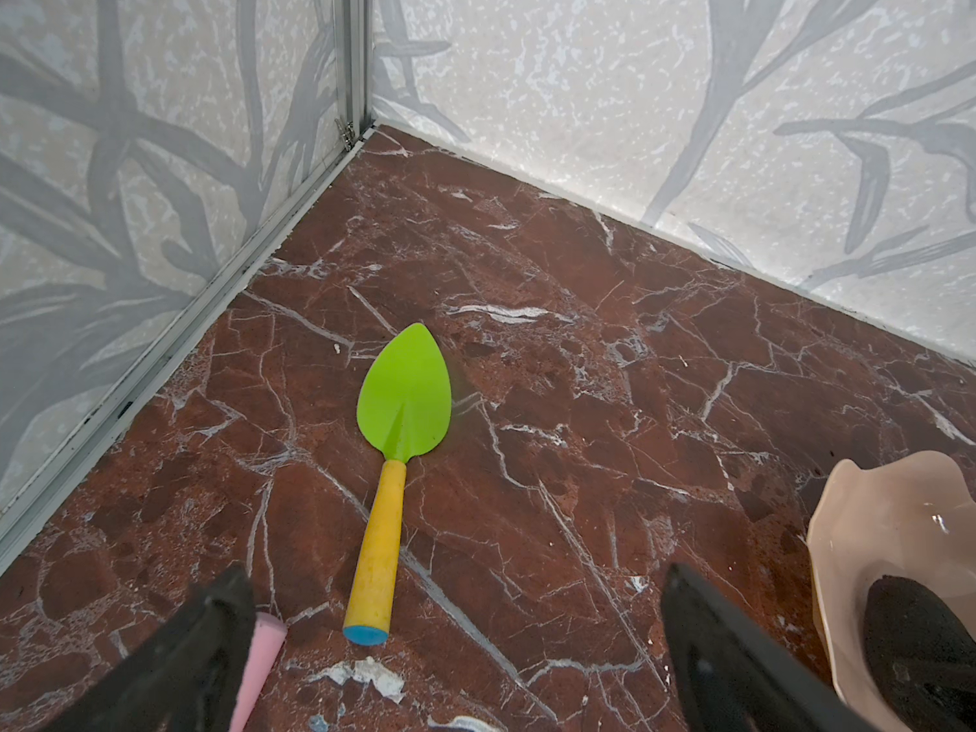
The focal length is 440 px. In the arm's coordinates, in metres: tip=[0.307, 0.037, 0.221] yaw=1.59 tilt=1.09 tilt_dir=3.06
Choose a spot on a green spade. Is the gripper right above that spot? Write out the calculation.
Green spade: at (405, 400)
Where the gripper would land: (387, 645)
Gap right in the picture ≈ 0.001 m
Gap up in the picture ≈ 0.148 m
Picture right, in the arm's axes = (cos(yaw), sin(yaw)) = (cos(1.59), sin(1.59)) = (-0.019, 1.000)
Picture up, in the arm's axes = (-sin(yaw), cos(yaw)) = (-1.000, -0.019)
Move = gap right × picture right + gap up × picture up = 0.001 × (-0.019, 1.000) + 0.148 × (-1.000, -0.019) = (-0.148, -0.002) m
Target = tip + move = (0.307, 0.037) + (-0.148, -0.002) = (0.159, 0.035) m
Distance to move = √((-0.148)² + (-0.002)²) = 0.148 m
Lined up (within 0.02 m)? 0.148 ≥ 0.02, so no
